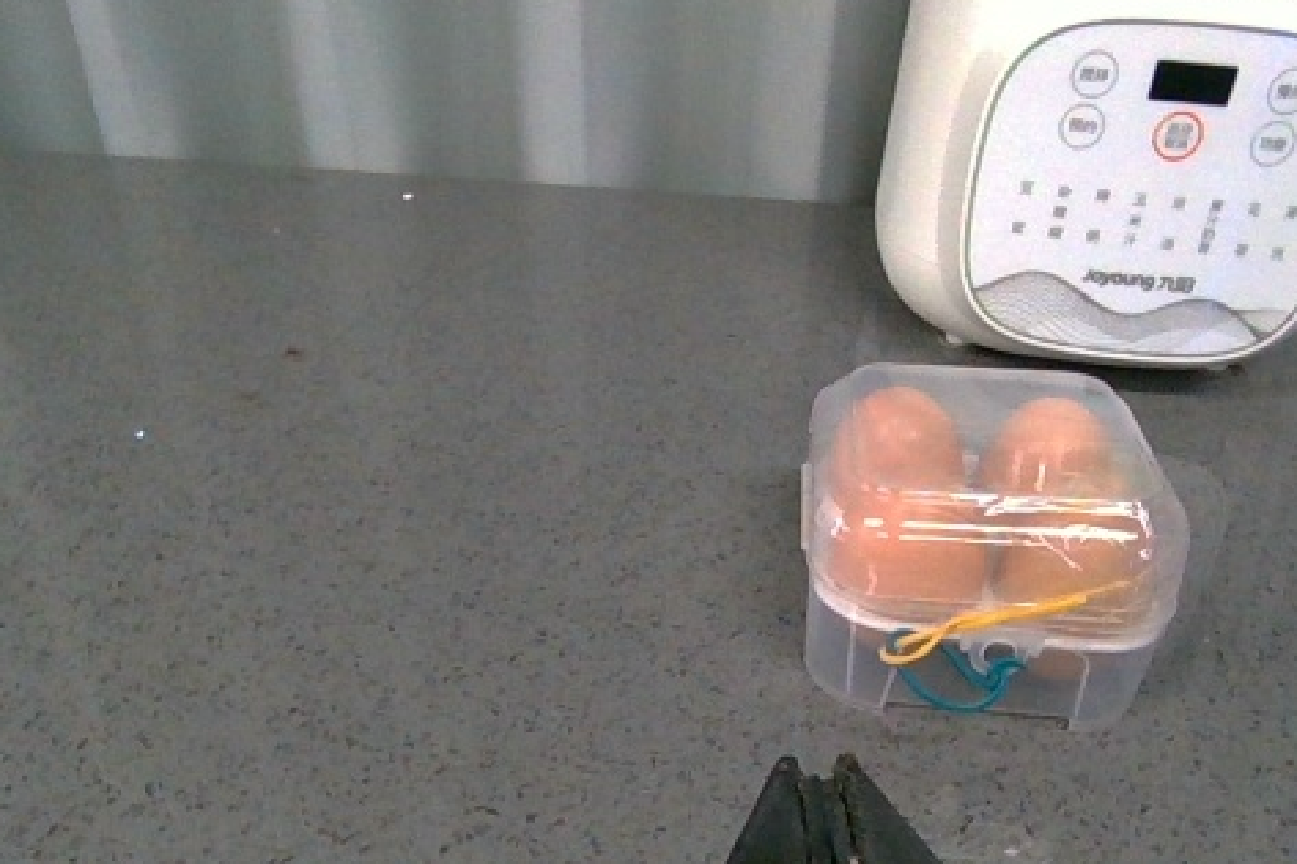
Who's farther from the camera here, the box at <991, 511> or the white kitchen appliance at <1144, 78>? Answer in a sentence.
Given the box at <991, 511> and the white kitchen appliance at <1144, 78>, the farther one from the lens is the white kitchen appliance.
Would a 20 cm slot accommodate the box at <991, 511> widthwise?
Yes
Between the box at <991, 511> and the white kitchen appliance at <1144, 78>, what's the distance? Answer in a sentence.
Between the box at <991, 511> and the white kitchen appliance at <1144, 78>, the distance is 23.7 cm.
